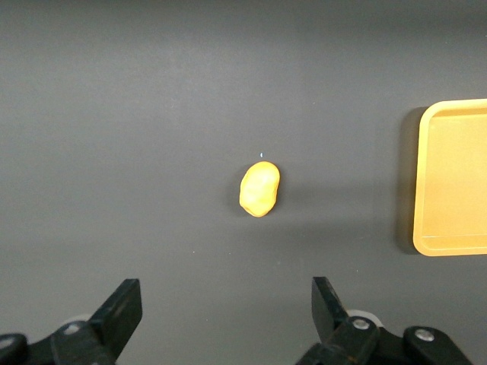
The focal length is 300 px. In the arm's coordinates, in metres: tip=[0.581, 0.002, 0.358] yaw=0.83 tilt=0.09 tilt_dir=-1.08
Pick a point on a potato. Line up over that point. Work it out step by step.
Potato: pixel (259, 189)
Spot straight below the gripper: (245, 190)
Offset right in the image ≈ 0.024 m
Offset up in the image ≈ 0.002 m
Image right, in the arm's axes = (cos(yaw), sin(yaw)) = (cos(0.83), sin(0.83)) = (0.675, 0.738)
Image up, in the arm's axes = (-sin(yaw), cos(yaw)) = (-0.738, 0.675)
Move = offset right * image right + offset up * image up = 0.024 * (0.675, 0.738) + 0.002 * (-0.738, 0.675) = (0.015, 0.019) m
Goal = tip + move = (0.581, 0.002) + (0.015, 0.019) = (0.596, 0.021) m
Length of the move = sqrt(0.015^2 + 0.019^2) = 0.024 m
Already lined up (within 0.02 m)? 0.024 >= 0.02, so no
